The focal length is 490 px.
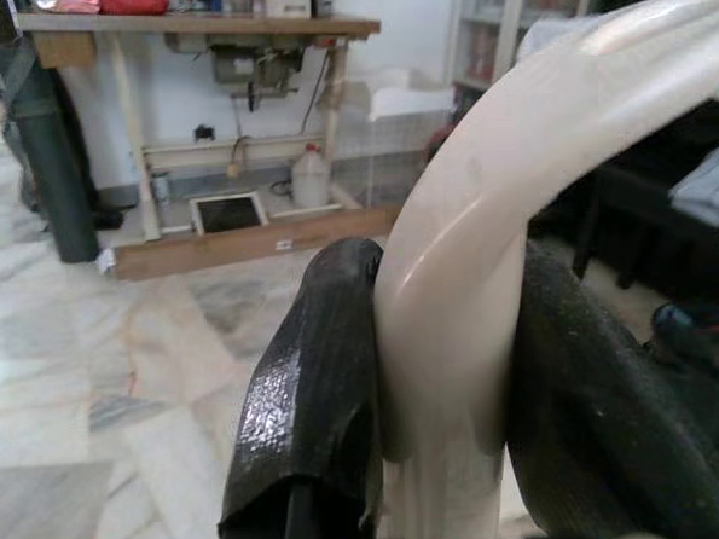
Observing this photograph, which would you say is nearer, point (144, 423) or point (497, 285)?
point (497, 285)

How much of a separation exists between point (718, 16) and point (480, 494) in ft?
0.288

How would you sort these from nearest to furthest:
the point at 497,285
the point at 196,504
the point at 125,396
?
1. the point at 497,285
2. the point at 196,504
3. the point at 125,396

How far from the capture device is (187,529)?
846mm

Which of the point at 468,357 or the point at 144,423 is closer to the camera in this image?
the point at 468,357

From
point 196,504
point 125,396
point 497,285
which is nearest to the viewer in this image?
point 497,285

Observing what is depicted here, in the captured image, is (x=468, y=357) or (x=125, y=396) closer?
(x=468, y=357)

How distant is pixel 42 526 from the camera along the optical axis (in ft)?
2.787

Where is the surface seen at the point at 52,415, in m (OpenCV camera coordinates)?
(-0.637, 0.302, 1.034)

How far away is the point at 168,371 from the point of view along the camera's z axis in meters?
1.149

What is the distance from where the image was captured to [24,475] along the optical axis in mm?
922

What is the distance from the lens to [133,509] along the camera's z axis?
873mm

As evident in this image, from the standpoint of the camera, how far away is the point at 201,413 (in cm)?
104.4

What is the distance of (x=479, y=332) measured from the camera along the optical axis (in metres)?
0.062

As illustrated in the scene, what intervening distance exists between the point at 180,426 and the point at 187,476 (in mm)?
124

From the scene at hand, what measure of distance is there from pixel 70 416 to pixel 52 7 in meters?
0.979

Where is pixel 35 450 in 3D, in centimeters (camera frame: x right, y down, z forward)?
(-62.5, 34.9, 96.5)

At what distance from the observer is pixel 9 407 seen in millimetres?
1048

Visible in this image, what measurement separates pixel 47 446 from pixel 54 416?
77 mm

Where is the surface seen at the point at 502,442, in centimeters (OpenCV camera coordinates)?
(2.2, 2.7, 7.5)

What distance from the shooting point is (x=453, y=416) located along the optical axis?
6.9 cm

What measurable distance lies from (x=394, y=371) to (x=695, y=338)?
1041 millimetres
